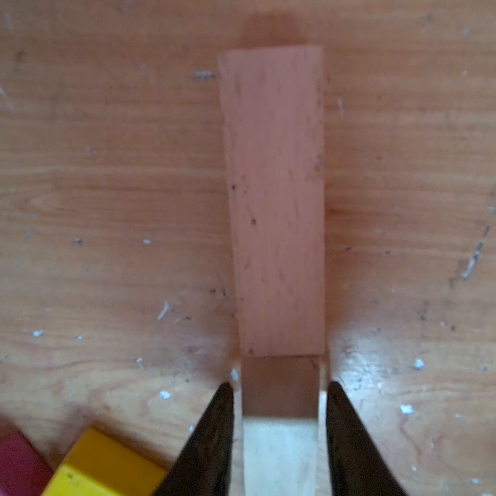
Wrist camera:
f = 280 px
Quick one: depth of the magenta block at <5, 469>? In centimeters, please. Answer: 9.9 cm
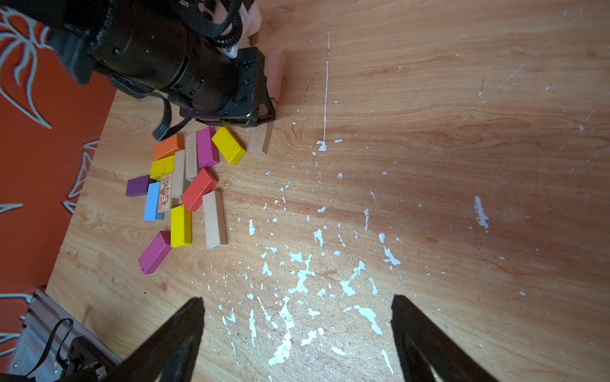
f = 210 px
Quick one: depth of the red block at <204, 183>? In centimeters, please. Answer: 32.9 cm
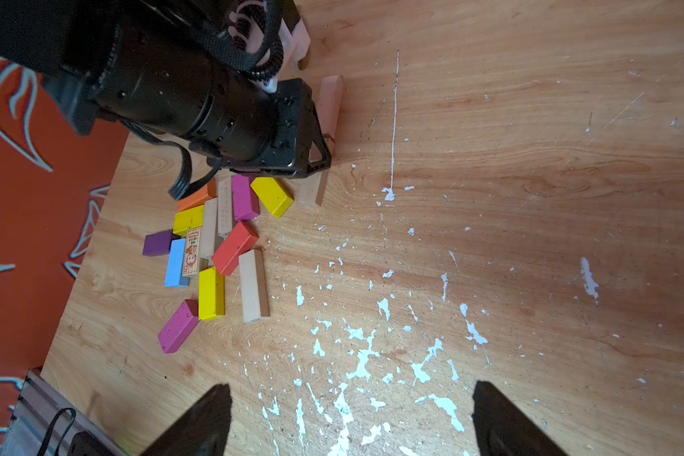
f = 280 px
Quick one: depth of the yellow block at <211, 280>? In centimeters, please. Answer: 34.6 cm
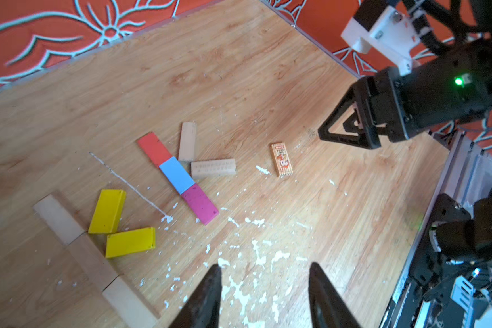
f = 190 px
Quick one: depth of the blue block at <172, 168>? In centimeters, please. Answer: 31.9 cm
